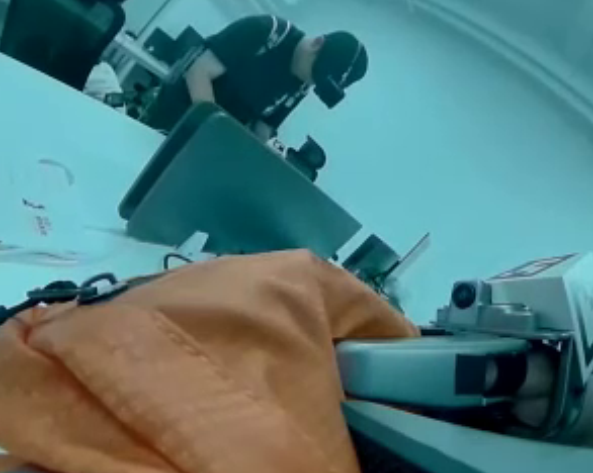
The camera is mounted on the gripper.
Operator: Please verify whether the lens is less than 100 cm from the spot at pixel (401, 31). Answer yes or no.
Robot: No.
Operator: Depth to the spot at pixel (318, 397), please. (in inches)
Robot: About 3.4 in.
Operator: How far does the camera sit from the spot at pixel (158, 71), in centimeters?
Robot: About 244.3 cm.
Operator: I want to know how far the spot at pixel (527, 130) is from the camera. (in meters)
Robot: About 1.957 m.
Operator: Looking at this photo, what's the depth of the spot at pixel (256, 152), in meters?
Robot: About 0.483 m.
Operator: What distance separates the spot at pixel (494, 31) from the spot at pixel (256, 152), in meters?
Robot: About 2.658 m.
